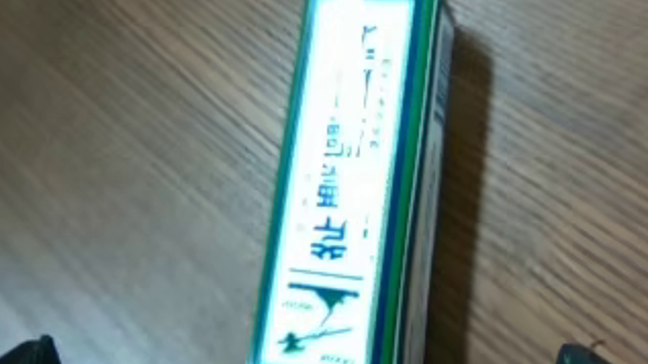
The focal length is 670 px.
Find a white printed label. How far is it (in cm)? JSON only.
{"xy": [317, 340], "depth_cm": 13.3}
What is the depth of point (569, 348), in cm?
9.0
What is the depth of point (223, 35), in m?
0.201
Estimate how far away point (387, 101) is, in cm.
14.2
